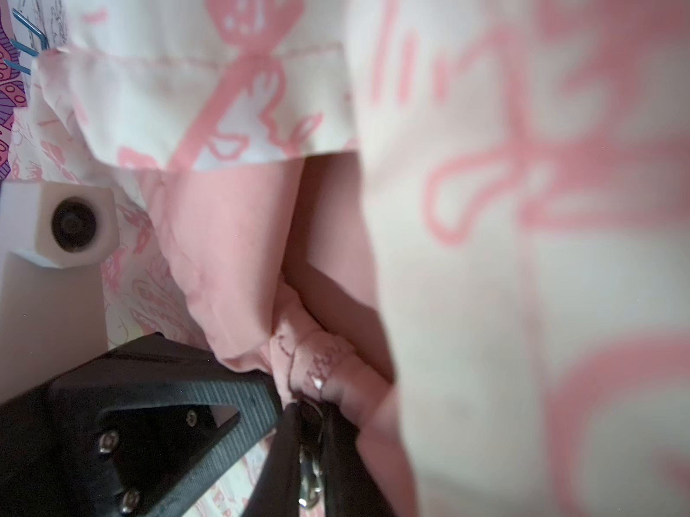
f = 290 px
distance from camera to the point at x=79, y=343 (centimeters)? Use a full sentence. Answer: Along the camera's viewing axis, the point at x=79, y=343 is 12.1 cm out.
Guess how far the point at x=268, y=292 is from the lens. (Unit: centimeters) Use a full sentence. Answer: From the viewpoint of this photo, the point at x=268, y=292 is 8.1 cm away.
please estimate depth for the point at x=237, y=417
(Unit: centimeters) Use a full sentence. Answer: By my estimate, the point at x=237, y=417 is 10.2 cm from the camera.
